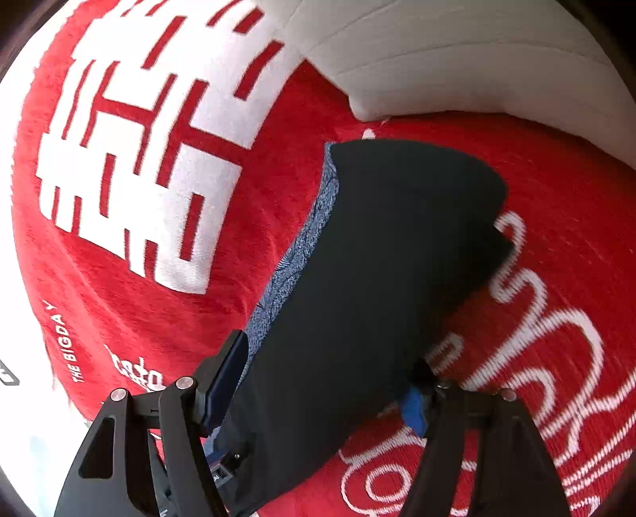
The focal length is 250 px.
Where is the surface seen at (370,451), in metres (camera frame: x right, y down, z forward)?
(0.033, 0.101, 0.107)

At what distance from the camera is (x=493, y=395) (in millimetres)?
64

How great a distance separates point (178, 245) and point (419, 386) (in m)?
0.26

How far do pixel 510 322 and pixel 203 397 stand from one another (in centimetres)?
11.5

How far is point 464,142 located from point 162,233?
28.1cm

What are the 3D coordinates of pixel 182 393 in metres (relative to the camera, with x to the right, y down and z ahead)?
(-0.045, 0.042, 0.069)

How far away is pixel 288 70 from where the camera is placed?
6.87 inches

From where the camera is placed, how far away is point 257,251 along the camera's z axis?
0.885ft

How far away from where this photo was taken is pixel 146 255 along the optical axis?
239 millimetres

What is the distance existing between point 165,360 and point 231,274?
0.669ft

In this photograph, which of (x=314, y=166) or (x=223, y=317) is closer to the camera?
(x=314, y=166)

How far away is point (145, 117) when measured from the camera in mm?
170

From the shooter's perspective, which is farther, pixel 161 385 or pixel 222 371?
pixel 161 385

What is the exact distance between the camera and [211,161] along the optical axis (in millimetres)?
208

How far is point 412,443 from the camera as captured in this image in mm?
90

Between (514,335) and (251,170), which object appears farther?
(251,170)

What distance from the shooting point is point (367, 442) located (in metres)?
0.11

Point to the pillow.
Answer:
[457, 60]
